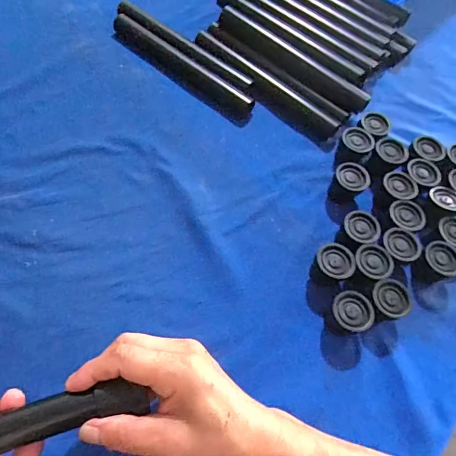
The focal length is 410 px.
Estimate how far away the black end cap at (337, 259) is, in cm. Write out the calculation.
Edge pixels: (314, 261), (355, 261)
True size ≈ 3.9 cm
Apparent size = 355 − 314 = 41 px
Depth = focal length × true size / apparent size = 410 × 3.9 / 41 = 39.0 cm
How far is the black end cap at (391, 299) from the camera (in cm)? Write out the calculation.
Edge pixels: (391, 279), (391, 319)
True size ≈ 3.8 cm
Apparent size = 319 − 279 = 40 px
Depth = focal length × true size / apparent size = 410 × 3.8 / 40 = 39.0 cm
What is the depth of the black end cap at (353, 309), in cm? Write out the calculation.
Edge pixels: (330, 311), (374, 311)
True size ≈ 4.0 cm
Apparent size = 374 − 330 = 44 px
Depth = focal length × true size / apparent size = 410 × 4.0 / 44 = 37.3 cm
